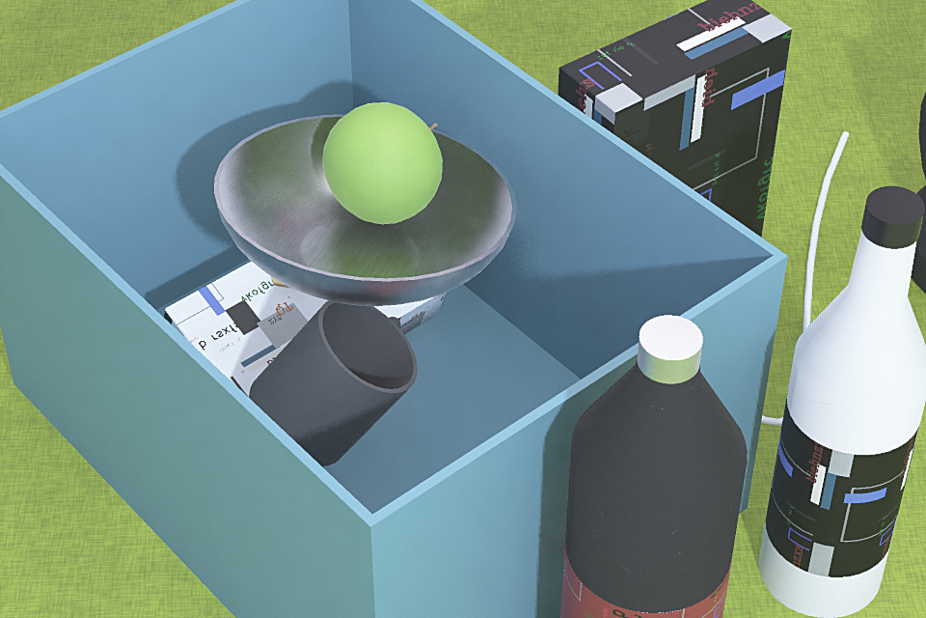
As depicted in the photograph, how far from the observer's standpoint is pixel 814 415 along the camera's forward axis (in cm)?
107.7

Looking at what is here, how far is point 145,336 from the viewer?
1078 millimetres

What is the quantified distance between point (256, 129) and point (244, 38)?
0.079 meters

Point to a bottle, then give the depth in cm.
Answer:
(654, 489), 93.9 cm

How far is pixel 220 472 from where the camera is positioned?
1086mm

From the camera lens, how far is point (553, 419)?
1.017 m

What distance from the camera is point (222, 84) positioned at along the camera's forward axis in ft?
4.242

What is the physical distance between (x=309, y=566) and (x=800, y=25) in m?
0.774

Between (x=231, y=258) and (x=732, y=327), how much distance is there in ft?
1.442

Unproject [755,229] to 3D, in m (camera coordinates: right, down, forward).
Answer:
(0.207, -0.056, 1.374)

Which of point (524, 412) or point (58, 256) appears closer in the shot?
point (58, 256)

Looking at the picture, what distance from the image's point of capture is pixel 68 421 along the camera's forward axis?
126.7 cm

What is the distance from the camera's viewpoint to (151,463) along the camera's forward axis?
117.2 centimetres

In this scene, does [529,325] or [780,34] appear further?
[529,325]

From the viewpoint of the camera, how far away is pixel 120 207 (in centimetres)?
129.2

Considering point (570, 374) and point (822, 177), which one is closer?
point (570, 374)

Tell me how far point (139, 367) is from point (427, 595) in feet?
0.717

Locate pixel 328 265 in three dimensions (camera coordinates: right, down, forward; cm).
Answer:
(-8.4, -2.7, 120.9)
